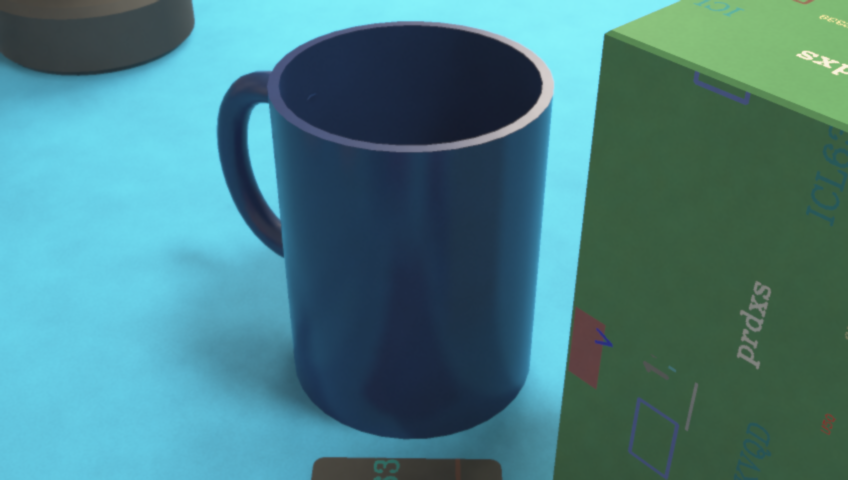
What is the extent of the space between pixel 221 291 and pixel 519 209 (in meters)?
0.13

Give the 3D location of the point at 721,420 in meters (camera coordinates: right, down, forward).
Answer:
(0.058, 0.035, 0.194)

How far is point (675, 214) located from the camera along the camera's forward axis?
18.2cm

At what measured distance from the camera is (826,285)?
0.16 metres

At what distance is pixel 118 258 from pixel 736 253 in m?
0.26

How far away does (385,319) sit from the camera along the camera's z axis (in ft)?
0.88

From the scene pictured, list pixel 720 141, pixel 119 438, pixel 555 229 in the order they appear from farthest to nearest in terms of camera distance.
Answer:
pixel 555 229 → pixel 119 438 → pixel 720 141

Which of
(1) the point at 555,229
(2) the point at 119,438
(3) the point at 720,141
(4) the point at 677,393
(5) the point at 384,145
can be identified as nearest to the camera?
(3) the point at 720,141

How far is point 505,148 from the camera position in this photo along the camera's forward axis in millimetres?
246

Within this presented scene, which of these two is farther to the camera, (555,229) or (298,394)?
(555,229)

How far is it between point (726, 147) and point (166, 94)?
1.161 feet

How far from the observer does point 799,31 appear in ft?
0.58

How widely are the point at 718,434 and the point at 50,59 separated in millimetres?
390

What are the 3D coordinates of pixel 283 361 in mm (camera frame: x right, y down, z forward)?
(-45, 39, 322)

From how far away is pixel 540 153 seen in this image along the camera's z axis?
0.26m

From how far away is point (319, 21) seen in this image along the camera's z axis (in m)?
0.54

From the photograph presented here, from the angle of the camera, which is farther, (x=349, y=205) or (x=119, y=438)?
(x=119, y=438)

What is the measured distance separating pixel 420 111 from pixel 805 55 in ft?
0.52

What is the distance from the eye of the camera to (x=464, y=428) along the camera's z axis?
297 mm

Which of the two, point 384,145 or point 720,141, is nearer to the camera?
point 720,141

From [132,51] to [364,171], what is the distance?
284 millimetres

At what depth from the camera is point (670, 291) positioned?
0.19 meters

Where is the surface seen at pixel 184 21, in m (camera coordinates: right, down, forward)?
(-0.122, -0.111, 0.508)
